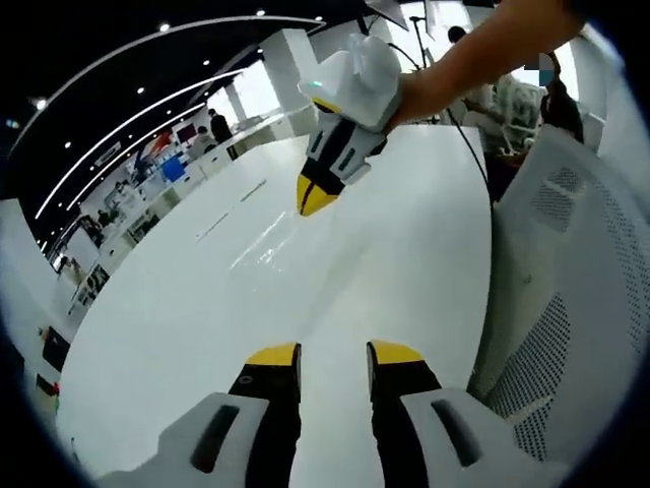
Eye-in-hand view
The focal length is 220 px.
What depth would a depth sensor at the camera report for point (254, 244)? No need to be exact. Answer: Looks like 15 inches.
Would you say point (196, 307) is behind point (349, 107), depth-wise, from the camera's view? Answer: Yep
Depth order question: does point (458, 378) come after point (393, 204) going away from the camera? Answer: Nope
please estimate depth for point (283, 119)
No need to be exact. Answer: Its depth is about 124 inches.
